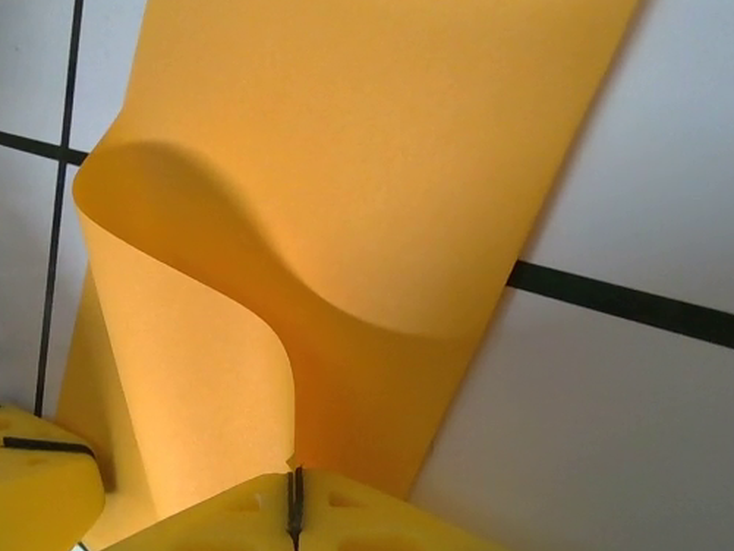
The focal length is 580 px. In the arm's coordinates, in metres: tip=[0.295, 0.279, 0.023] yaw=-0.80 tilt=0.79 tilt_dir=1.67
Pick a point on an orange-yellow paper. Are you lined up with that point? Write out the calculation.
Orange-yellow paper: at (311, 189)
Where the gripper would land if lowered straight down: (339, 484)
Offset right in the image ~ -0.003 m
Offset up in the image ~ 0.053 m
Image right, in the arm's axes = (cos(yaw), sin(yaw)) = (cos(-0.80), sin(-0.80)) = (0.697, -0.717)
Image up, in the arm's axes = (-sin(yaw), cos(yaw)) = (0.717, 0.697)
Move = offset right * image right + offset up * image up = -0.003 * (0.697, -0.717) + 0.053 * (0.717, 0.697) = (0.036, 0.039) m
New position = tip + move = (0.295, 0.279) + (0.036, 0.039) = (0.331, 0.318) m
Length of the move = sqrt(0.036**2 + 0.039**2) = 0.053 m
Lined up (within 0.02 m)? 0.053 >= 0.02, so no
